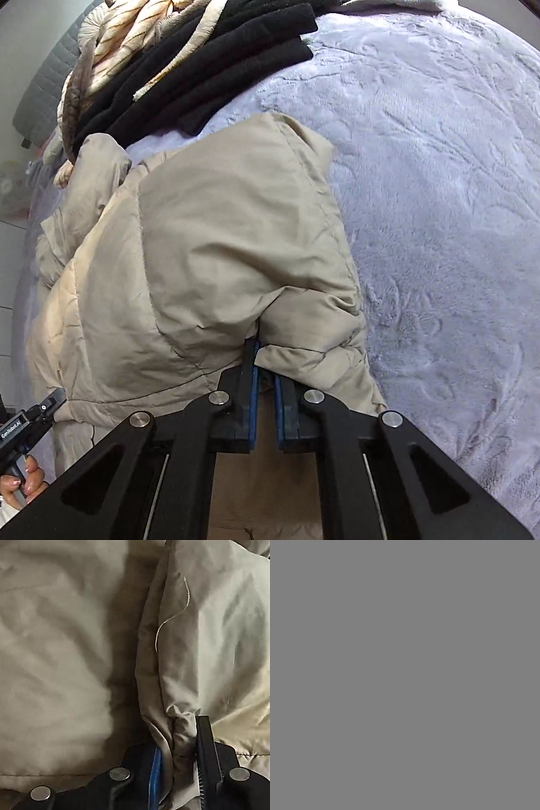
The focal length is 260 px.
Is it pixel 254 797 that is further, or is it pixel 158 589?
pixel 158 589

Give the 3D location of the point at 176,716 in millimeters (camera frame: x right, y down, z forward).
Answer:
(16, 16, 99)

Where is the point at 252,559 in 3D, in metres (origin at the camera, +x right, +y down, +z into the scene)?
(0.064, -0.065, 0.121)

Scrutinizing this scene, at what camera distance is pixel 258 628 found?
12.0cm

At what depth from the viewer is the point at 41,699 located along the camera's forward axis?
3.96 inches

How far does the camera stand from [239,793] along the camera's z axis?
2.67 inches

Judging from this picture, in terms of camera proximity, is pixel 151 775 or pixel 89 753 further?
pixel 89 753

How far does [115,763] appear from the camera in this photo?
106 mm

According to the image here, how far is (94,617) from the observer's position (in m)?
0.11

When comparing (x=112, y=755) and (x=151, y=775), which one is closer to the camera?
(x=151, y=775)

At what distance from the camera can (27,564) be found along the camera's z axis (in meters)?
0.11

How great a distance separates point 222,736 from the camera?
11.6cm

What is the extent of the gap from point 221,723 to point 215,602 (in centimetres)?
5.7

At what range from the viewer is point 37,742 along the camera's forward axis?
97 millimetres

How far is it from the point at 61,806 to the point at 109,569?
10.3 centimetres

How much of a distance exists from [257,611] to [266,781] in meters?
0.09

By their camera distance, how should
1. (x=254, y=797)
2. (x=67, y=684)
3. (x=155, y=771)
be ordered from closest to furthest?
(x=254, y=797)
(x=155, y=771)
(x=67, y=684)

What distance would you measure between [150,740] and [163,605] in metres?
0.06

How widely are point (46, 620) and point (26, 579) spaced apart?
22 mm

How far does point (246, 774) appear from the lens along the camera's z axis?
72 mm

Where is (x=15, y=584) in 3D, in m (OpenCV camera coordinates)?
(-0.056, -0.039, 0.103)

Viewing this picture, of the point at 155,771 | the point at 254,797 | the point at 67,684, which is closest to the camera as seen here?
the point at 254,797

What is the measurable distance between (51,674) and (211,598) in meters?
0.08
